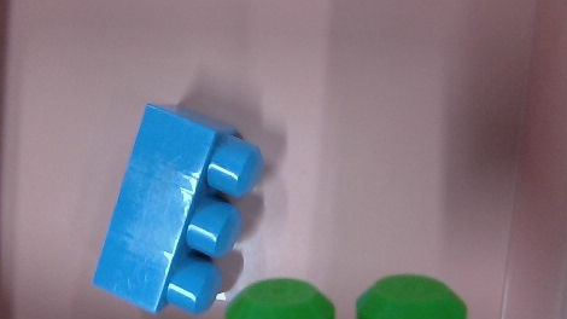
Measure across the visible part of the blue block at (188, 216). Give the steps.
Real span ~ 6.0 cm
Opposite edges: (120, 194), (237, 233)
Span in the image = sqrt((237 - 120)**2 + (233 - 194)**2) = 123 px
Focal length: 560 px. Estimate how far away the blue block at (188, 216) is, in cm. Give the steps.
Distance from the camera = focal length * real span / span in the image = 560 * 6.0 / 123 = 27.3 cm
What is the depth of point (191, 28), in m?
0.29
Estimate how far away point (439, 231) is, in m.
0.27
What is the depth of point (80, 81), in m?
0.31
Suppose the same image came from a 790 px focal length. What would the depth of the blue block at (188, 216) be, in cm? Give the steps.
Distance from the camera = focal length * real span / span in the image = 790 * 6.0 / 123 = 38.5 cm
